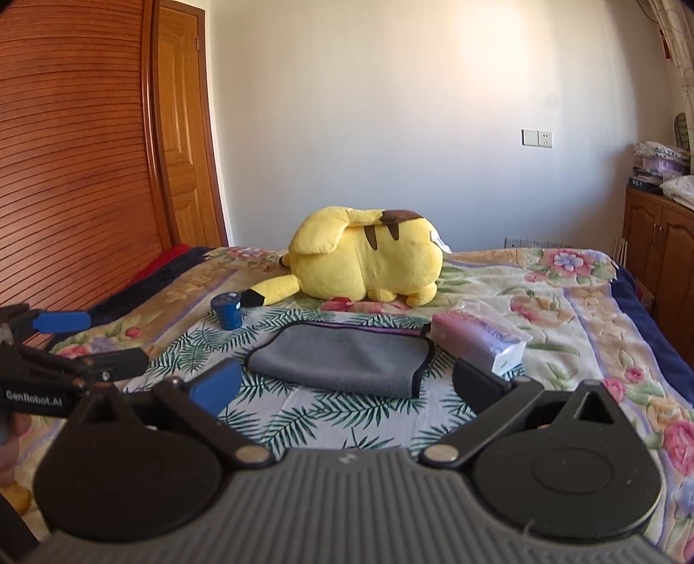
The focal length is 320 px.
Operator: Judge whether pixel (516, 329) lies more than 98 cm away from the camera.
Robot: nope
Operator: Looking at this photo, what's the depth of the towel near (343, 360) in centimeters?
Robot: around 51.4 cm
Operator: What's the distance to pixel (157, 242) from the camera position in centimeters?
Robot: around 94.5 cm
